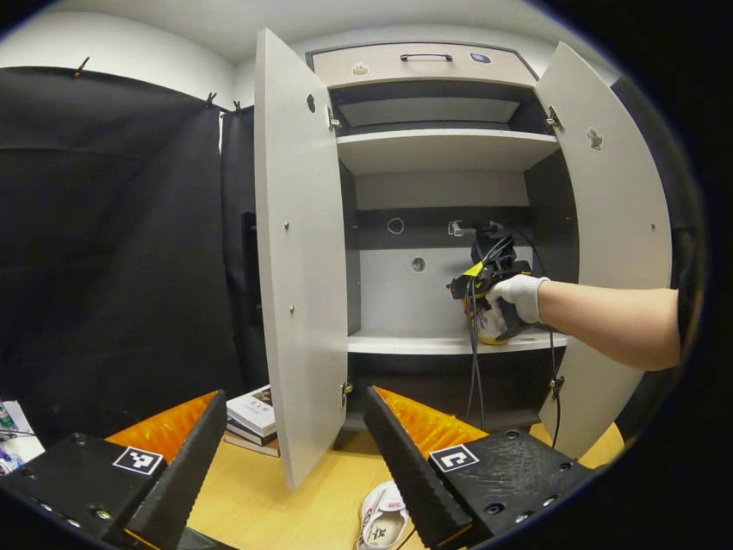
the surface at (392, 72) or the surface at (296, 74) nearer to camera -> The surface at (296, 74).
Of the two, the surface at (347, 418) and the surface at (160, 326), which is closest to the camera? -> The surface at (347, 418).
Not the pixel distance, the real one: how far is the surface at (296, 74) from the surface at (217, 328)? -> 95.7 cm.
Depth check: is the surface at (67, 248) in front of the surface at (217, 328) from the camera's point of view? -> Yes.
Now find how far the surface at (67, 248) is from the surface at (392, 72). -> 93.3 cm.
How much distance separates the camera from the surface at (398, 298)? -> 75.1 cm.
